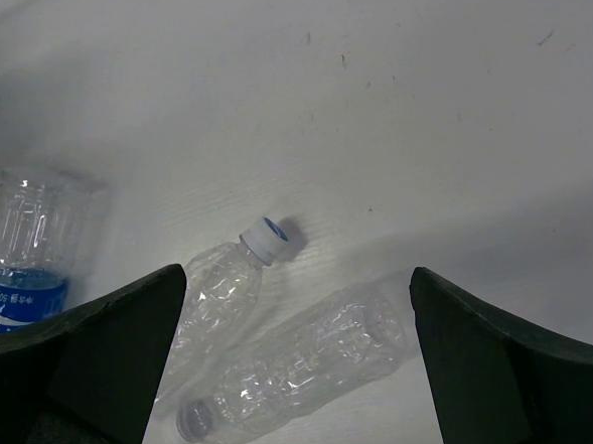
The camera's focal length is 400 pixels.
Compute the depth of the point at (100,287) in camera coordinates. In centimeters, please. 36.1 cm.
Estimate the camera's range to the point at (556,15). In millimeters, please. 278 mm.
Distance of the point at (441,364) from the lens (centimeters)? 11.2 cm.
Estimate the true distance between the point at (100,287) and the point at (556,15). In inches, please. 16.9 in.
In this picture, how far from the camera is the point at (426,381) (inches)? 11.4 in.
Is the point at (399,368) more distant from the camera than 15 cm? Yes.
